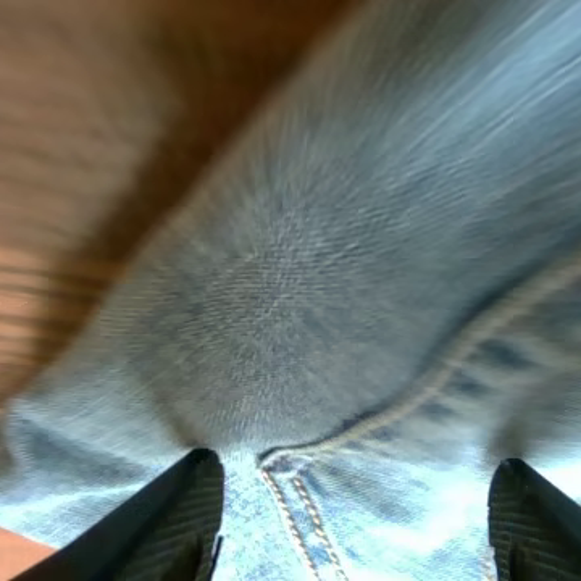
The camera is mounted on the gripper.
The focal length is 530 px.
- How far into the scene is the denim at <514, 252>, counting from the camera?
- Approximately 0.082 meters
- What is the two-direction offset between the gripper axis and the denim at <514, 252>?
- Right 0.025 meters, then up 0.042 meters
